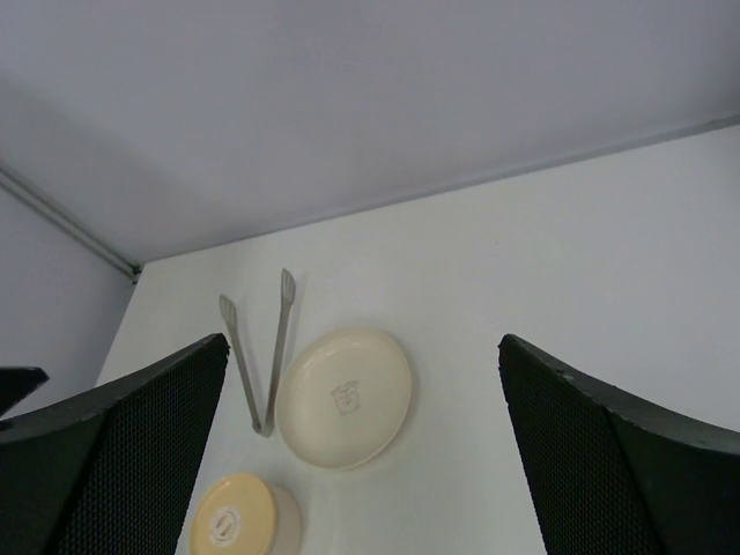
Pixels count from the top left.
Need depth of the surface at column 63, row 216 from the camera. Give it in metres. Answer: 0.895 m
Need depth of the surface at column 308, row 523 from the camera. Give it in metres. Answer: 0.550 m
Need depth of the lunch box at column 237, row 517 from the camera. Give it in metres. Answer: 0.513 m
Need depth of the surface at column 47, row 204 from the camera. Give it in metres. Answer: 0.871 m
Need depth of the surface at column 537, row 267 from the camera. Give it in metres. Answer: 0.624 m
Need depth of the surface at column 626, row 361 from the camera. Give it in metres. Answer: 0.513 m
